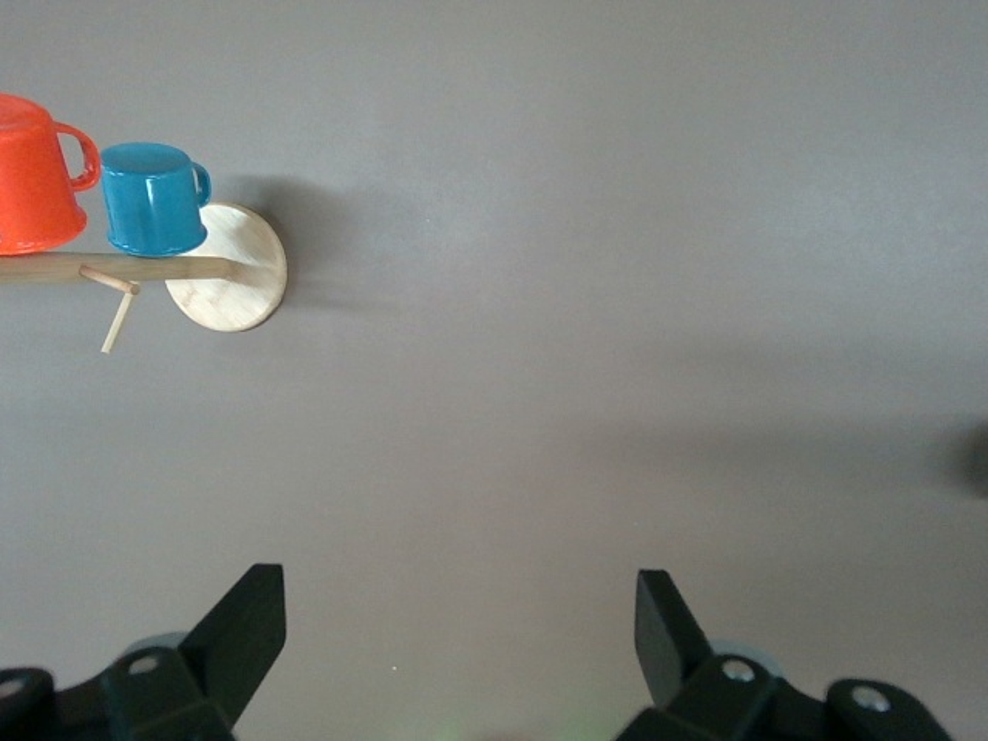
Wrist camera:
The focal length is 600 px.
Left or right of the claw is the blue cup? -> Easy: left.
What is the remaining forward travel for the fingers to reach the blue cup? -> 12.0 in along the approach axis.
